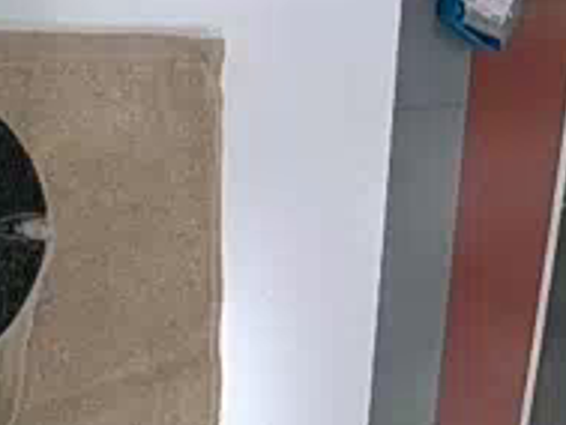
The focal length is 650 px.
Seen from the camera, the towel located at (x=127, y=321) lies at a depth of 37.7 centimeters.
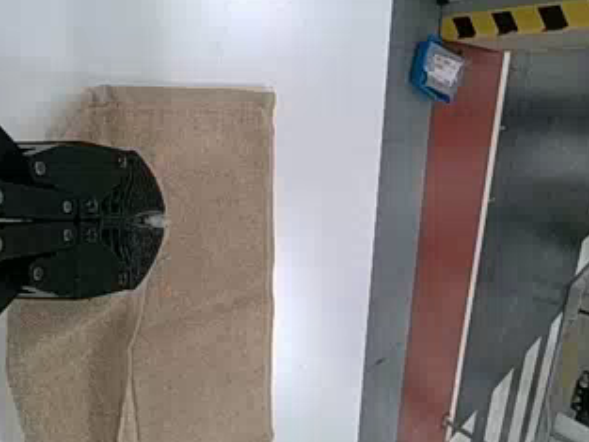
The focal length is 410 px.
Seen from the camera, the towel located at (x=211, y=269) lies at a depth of 38.4 centimeters.
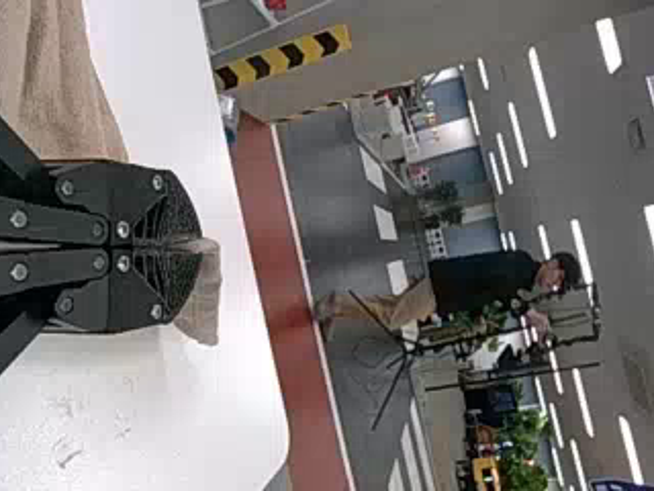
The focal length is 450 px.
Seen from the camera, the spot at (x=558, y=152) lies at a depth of 588.5 centimeters.
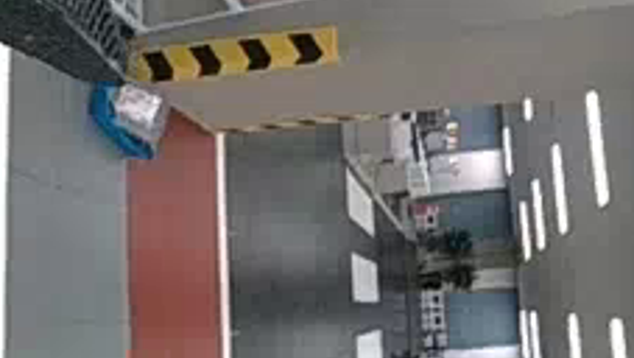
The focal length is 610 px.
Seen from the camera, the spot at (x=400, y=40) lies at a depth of 215.0 centimeters.
